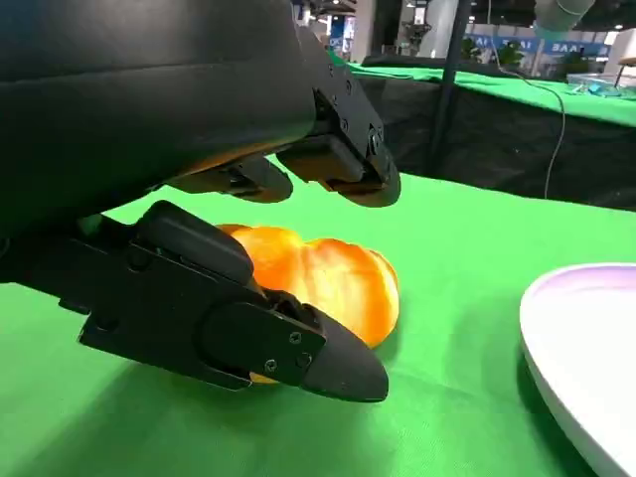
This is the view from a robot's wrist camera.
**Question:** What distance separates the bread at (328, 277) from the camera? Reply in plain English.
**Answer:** I'd estimate 14.1 centimeters.

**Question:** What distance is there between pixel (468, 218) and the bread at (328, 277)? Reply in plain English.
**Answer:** About 24.0 centimeters apart.

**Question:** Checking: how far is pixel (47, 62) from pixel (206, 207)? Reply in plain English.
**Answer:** Close to 27.3 centimeters.

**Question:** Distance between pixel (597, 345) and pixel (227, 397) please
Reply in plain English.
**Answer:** About 16.5 centimeters, straight-line.

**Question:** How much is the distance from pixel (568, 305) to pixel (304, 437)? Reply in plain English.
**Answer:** approx 14.9 centimeters

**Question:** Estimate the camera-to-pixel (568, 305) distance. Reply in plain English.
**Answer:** Close to 19.5 centimeters.

